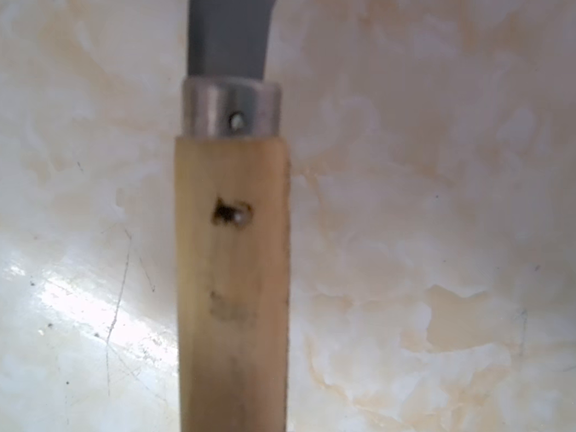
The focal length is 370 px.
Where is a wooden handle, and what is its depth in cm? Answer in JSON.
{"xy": [242, 309], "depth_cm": 6.7}
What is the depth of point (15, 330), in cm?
14.0
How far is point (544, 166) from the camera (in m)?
0.16
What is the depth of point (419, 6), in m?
0.14
